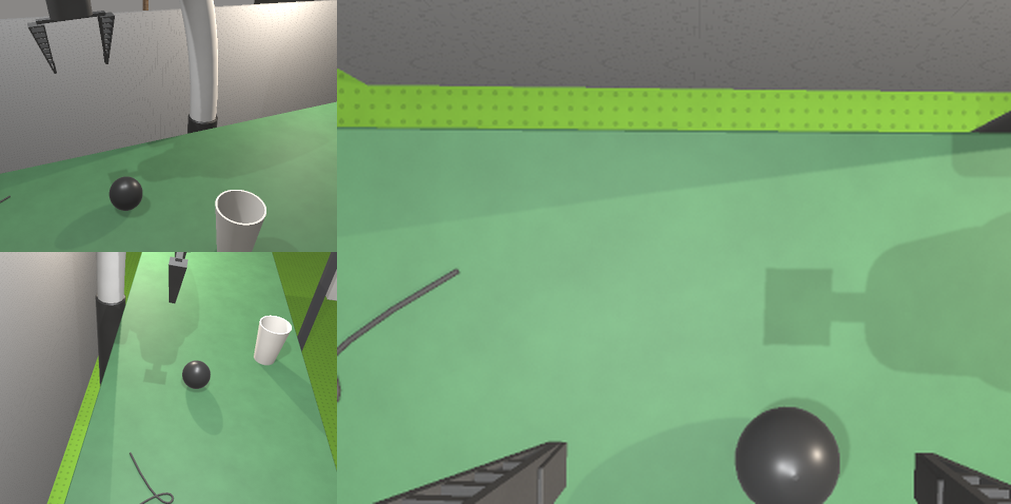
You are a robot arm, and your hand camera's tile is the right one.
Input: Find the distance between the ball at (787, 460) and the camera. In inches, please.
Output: It's about 14.0in away.
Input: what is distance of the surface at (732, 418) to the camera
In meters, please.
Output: Estimated at 0.422m.
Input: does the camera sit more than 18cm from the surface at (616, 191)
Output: Yes.
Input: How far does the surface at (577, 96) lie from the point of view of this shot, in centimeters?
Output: I'd say 133.9cm.
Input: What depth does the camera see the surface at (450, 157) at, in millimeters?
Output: 436mm, roughly.
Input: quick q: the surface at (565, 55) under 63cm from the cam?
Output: No.
